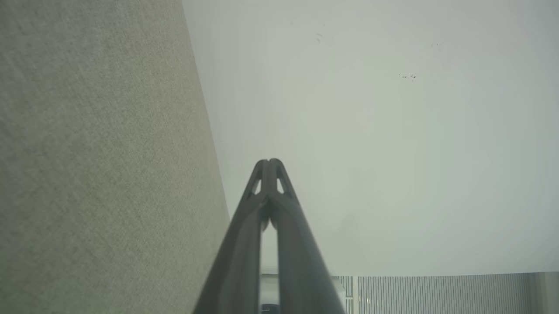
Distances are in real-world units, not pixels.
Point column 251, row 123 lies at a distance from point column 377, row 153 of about 40 centimeters.
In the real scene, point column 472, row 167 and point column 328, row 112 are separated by 51 centimeters, point to point.
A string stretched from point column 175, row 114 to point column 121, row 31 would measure 11 centimeters.
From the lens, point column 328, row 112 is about 61 centimeters away.
